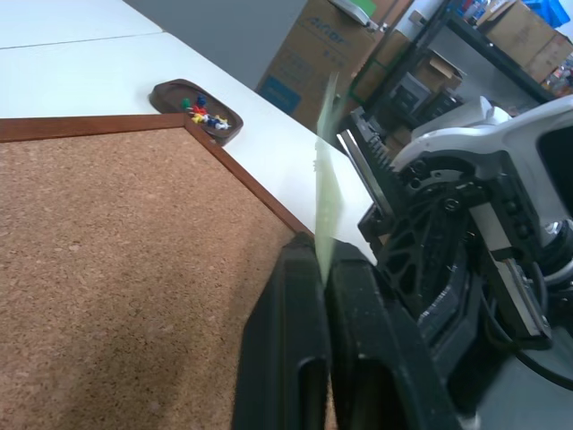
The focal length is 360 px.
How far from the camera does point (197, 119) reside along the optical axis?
0.351 m

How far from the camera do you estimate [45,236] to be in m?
0.168

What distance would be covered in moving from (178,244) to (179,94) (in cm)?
22.3

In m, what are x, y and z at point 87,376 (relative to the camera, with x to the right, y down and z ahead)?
(-0.078, 0.062, 0.136)

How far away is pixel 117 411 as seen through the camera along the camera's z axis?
13.4cm

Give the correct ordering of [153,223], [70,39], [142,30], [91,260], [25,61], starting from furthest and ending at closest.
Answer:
[142,30], [70,39], [25,61], [153,223], [91,260]

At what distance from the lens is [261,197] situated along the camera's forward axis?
30.9 cm

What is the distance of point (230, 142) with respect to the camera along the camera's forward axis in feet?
1.263

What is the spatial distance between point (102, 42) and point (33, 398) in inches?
14.89

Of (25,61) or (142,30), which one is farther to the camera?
(142,30)

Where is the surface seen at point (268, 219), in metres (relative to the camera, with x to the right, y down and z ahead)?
(-0.015, 0.002, 0.292)

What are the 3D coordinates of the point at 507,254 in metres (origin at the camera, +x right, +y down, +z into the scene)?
(0.077, 0.013, 0.122)

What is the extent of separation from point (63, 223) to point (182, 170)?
0.350 feet

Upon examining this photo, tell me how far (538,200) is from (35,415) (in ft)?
0.622

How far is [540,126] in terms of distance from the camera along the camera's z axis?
0.387ft

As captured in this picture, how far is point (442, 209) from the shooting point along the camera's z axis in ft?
0.397

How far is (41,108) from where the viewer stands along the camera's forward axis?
0.801ft

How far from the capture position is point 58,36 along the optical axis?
13.16 inches

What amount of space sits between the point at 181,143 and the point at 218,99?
0.591 feet

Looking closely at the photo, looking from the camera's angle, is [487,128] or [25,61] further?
[25,61]

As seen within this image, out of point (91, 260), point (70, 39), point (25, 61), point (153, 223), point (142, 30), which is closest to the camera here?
point (91, 260)

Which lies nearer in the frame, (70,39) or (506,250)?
(506,250)

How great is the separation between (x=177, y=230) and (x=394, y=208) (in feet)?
0.457
